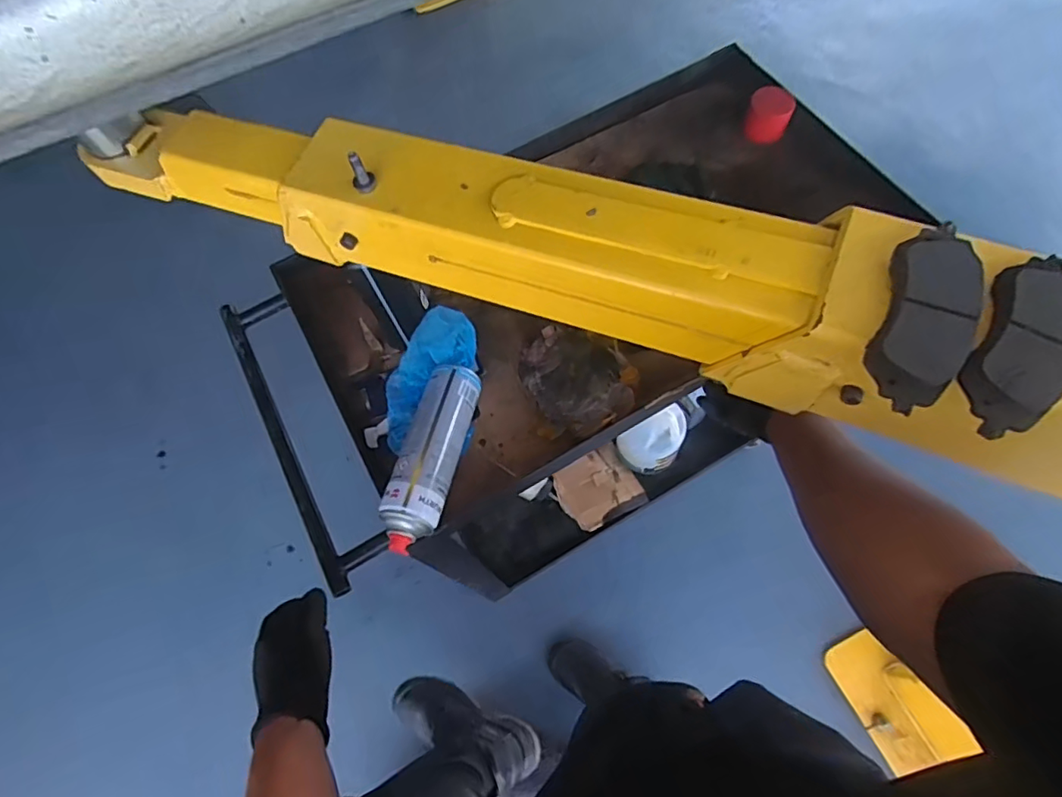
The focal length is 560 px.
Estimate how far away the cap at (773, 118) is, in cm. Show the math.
Endpoints: (780, 87), (754, 143)
True size ≈ 9.4 cm
Size in pixels = √((780 - 754)² + (143 - 87)²) = 62 px
Distance = focal length × true size / size in pixels = 560 × 9.4 / 62 = 84.9 cm
